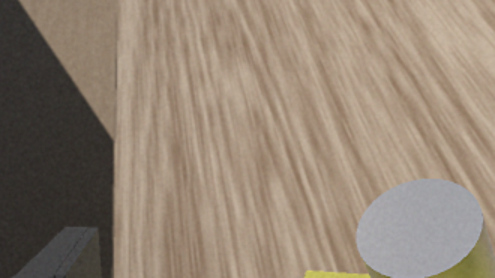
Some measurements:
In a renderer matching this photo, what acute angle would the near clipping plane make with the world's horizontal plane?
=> 54 deg
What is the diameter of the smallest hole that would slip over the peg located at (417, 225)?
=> 31mm
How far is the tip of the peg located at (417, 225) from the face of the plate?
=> 53mm
